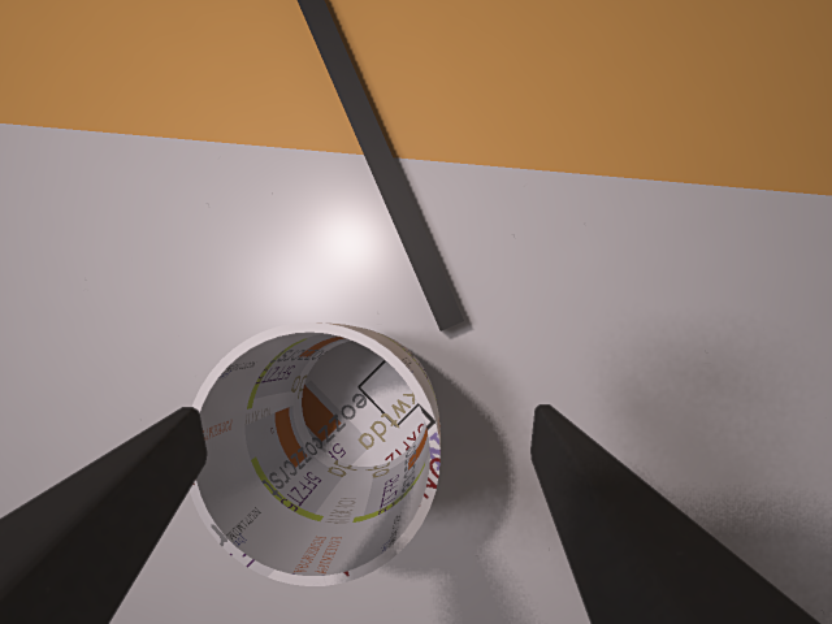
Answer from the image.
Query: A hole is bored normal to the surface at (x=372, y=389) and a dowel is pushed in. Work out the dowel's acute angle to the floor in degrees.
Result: 90
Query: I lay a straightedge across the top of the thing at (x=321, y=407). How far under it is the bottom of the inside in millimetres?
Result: 101
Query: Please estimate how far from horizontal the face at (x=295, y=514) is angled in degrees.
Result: 87
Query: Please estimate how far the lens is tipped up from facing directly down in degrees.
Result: 5
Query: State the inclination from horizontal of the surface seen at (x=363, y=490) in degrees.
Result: 85
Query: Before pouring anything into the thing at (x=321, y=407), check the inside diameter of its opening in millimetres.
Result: 88
